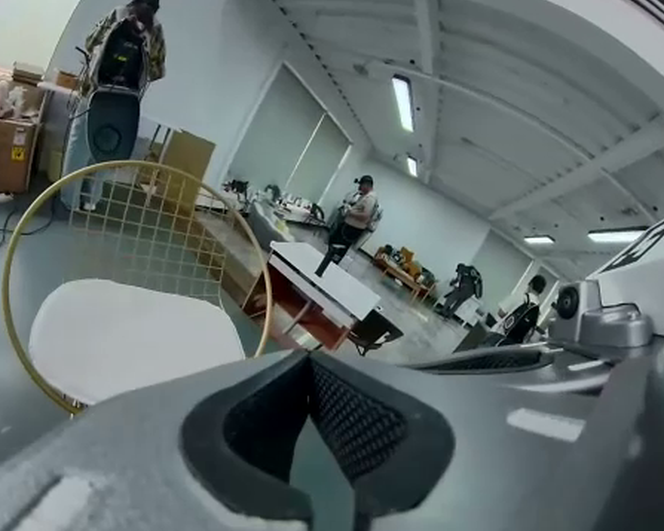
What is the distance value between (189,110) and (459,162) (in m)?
4.13

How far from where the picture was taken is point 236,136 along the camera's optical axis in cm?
244.9

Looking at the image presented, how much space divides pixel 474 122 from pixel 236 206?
133.43 inches

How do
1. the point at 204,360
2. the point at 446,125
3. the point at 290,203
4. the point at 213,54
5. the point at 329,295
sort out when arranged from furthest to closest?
the point at 290,203
the point at 446,125
the point at 213,54
the point at 329,295
the point at 204,360

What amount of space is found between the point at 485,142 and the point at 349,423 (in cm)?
357.9

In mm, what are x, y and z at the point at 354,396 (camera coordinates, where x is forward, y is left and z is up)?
(75, -8, -46)

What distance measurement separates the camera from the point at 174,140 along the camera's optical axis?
5.850ft

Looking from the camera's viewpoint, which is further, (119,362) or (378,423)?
(119,362)

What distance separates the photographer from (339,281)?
3.847ft

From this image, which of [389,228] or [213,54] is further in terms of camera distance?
[389,228]

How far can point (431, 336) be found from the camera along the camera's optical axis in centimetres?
340.2

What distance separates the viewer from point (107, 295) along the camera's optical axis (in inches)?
12.61

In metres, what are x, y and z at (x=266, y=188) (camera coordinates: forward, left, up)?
(3.567, 1.102, 1.317)

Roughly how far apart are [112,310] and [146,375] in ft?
0.50

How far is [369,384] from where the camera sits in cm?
7.6

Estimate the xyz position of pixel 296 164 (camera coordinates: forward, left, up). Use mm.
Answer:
(3815, 630, 1852)

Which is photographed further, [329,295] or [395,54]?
[395,54]

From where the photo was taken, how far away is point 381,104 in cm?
305.5

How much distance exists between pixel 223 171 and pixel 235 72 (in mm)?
1272

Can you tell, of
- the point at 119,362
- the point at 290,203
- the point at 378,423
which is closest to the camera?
the point at 378,423

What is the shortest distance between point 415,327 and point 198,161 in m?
3.75

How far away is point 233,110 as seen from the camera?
7.185ft

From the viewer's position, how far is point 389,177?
4.89 metres
